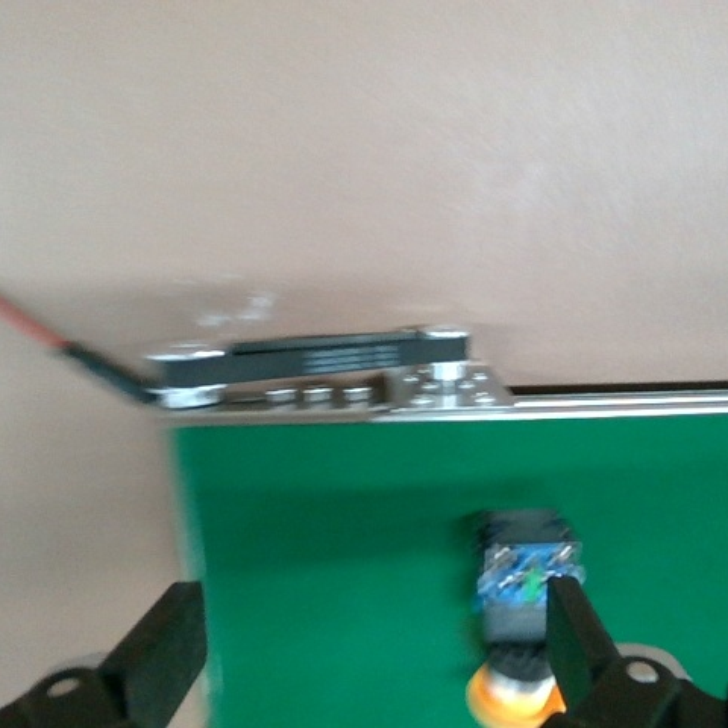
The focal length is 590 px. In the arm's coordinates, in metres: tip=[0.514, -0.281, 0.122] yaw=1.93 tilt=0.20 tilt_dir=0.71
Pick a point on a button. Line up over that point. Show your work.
Button: at (510, 699)
Spot straight below the gripper: (377, 485)
Offset right in the image ≈ 0.048 m
Offset up in the image ≈ -0.082 m
Image right, in the arm's axes = (cos(yaw), sin(yaw)) = (cos(1.93), sin(1.93)) = (-0.352, 0.936)
Image up, in the arm's axes = (-sin(yaw), cos(yaw)) = (-0.936, -0.352)
Move = offset right × image right + offset up × image up = 0.048 × (-0.352, 0.936) + (-0.082) × (-0.936, -0.352) = (0.060, 0.074) m
New position = tip + move = (0.514, -0.281) + (0.060, 0.074) = (0.574, -0.207) m
Distance to move = √(0.060² + 0.074²) = 0.095 m
Lined up before the move (within 0.02 m)? 0.095 ≥ 0.02, so no
